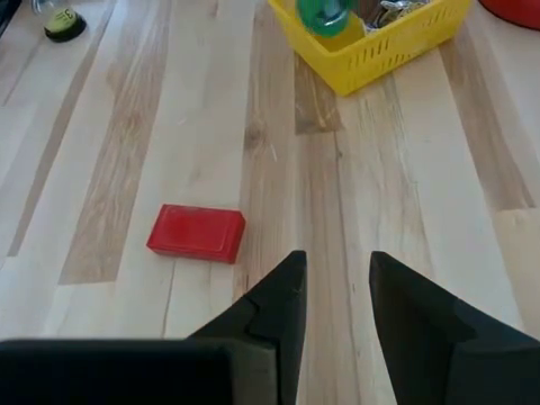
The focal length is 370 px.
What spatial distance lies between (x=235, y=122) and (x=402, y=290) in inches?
10.62

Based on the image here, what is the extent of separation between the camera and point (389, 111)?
11.52 inches

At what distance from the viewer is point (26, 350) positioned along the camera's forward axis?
38mm

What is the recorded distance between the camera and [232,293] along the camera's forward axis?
247mm

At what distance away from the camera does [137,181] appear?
31.4cm

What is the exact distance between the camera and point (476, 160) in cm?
25.3

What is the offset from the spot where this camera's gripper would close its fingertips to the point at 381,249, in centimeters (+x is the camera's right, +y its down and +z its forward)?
(5.4, 1.2, 13.0)

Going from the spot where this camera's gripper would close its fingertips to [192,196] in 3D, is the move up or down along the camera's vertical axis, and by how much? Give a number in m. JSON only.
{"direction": "up", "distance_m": 0.024}

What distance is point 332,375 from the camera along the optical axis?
8.19 inches

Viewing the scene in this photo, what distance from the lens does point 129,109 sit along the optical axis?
36.2 cm

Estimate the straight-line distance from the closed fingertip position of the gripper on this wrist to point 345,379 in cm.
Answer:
13.0

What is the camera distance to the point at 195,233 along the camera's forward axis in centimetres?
25.9

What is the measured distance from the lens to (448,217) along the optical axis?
0.780 feet

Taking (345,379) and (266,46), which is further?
(266,46)

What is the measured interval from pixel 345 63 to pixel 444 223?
0.136m

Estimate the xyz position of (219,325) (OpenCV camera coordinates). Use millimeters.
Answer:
(-9, 21, 64)

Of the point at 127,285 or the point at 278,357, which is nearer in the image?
the point at 278,357

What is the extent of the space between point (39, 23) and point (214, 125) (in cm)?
31.7

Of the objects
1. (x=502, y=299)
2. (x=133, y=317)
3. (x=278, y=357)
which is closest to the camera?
(x=278, y=357)

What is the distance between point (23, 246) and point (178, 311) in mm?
150

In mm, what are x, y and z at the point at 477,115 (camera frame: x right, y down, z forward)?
(163, -68, 272)

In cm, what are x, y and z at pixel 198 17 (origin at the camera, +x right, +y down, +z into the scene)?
(-7.9, -20.6, 41.6)

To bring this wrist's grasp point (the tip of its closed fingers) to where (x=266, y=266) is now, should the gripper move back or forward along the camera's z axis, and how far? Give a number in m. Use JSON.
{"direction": "forward", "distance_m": 0.144}

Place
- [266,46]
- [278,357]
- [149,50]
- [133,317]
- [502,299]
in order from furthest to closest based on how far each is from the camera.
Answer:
[149,50] > [266,46] > [133,317] > [502,299] > [278,357]

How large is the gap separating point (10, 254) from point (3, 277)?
0.73 inches

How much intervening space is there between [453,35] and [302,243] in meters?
0.235

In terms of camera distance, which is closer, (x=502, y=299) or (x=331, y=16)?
(x=502, y=299)
